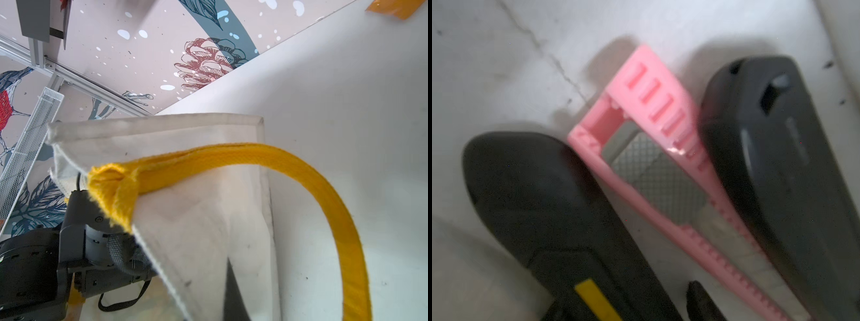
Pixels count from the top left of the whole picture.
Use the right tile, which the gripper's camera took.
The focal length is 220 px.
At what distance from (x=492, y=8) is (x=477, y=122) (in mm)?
31

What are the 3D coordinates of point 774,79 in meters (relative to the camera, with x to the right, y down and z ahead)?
(0.034, -0.020, 0.062)

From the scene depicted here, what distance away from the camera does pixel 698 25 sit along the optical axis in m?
0.067

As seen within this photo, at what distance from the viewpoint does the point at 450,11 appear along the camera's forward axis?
6.0 centimetres

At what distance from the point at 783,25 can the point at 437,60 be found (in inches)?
4.08

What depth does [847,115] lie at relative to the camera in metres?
0.079

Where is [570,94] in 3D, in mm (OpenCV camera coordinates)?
(-24, -19, 67)

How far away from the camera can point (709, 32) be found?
0.067 metres

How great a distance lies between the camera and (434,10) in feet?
0.194

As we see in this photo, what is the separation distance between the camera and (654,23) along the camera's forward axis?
65mm

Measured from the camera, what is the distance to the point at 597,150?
66 millimetres

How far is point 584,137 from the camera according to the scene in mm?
65

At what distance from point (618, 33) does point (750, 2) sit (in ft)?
0.129

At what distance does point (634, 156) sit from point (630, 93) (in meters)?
0.017

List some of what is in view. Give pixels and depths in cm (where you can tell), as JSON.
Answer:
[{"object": "yellow slider", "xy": [599, 303], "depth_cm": 6.8}, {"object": "pink knife", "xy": [654, 166], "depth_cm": 6.9}, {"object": "black stapler", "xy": [790, 187]}]
